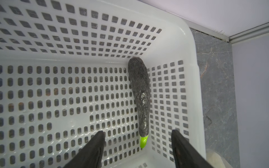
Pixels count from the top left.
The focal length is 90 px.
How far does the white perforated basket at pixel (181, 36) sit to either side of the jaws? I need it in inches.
2.6 to the right
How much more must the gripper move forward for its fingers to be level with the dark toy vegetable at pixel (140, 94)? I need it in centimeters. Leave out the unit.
8.6
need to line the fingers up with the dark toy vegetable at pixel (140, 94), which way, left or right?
right
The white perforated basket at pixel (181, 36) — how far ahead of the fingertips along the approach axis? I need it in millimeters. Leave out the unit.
85
